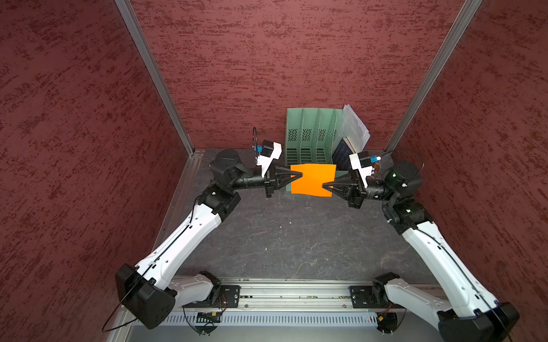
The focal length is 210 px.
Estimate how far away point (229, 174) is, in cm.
49.3
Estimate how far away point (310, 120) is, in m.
1.11
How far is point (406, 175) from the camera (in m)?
0.48
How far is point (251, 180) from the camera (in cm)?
54.0
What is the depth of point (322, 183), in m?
0.58
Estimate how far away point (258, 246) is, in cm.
87.6
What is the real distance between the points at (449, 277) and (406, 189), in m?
0.19
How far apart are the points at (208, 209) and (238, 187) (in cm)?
9.6
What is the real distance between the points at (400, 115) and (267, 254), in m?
0.96
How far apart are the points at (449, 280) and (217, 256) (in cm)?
75.2
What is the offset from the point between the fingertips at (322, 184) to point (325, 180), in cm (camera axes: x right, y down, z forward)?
0.5, -1.2, -0.8
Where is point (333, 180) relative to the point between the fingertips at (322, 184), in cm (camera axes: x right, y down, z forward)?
2.6, -1.3, -1.2
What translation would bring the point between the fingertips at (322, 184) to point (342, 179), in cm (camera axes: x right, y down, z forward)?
5.0, -1.5, -1.6
